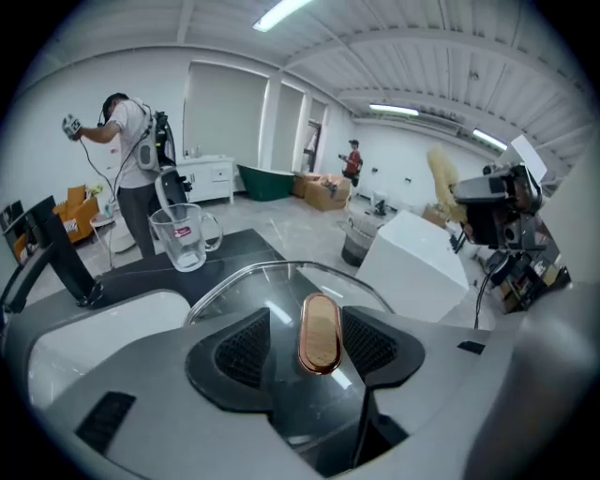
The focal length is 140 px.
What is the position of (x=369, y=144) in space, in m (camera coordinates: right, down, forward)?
(2.122, -3.099, 3.955)

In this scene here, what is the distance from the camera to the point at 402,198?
12.423ft

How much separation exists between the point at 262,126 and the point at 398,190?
4.111 metres

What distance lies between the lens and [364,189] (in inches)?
181.57

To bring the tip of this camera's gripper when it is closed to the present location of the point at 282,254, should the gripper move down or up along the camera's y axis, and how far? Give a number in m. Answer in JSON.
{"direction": "down", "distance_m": 0.116}

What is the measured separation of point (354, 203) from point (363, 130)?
2709mm

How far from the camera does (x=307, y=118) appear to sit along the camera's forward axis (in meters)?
2.918

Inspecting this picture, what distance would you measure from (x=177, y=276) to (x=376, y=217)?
3714 millimetres

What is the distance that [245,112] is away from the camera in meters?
2.094

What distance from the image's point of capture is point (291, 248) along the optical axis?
1597mm

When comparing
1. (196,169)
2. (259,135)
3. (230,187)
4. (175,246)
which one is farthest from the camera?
(259,135)

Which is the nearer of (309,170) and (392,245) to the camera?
(392,245)

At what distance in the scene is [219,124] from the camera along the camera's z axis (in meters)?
1.935

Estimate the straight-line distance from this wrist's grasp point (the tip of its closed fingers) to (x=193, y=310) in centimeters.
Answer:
17.4

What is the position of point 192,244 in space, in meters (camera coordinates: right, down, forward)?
(-0.193, 0.010, 0.207)

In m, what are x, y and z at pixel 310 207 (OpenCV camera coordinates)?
(0.112, -0.636, 2.863)

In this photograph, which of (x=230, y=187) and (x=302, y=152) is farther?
(x=302, y=152)

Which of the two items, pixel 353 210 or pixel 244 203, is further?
pixel 353 210

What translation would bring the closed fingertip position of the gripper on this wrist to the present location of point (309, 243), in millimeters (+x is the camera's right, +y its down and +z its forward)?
(49, 5, 1659)

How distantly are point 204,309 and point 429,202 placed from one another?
16.149 feet

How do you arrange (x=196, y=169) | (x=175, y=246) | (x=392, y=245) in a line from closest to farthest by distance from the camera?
(x=175, y=246), (x=392, y=245), (x=196, y=169)

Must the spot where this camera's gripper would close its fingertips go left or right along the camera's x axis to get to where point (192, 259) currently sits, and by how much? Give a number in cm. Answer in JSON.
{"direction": "left", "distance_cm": 21.0}

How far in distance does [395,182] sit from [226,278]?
4.988 meters

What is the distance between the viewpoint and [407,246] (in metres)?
0.895

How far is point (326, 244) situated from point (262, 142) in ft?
8.533

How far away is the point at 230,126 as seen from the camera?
6.807 ft

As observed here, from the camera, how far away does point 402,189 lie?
372.3 cm
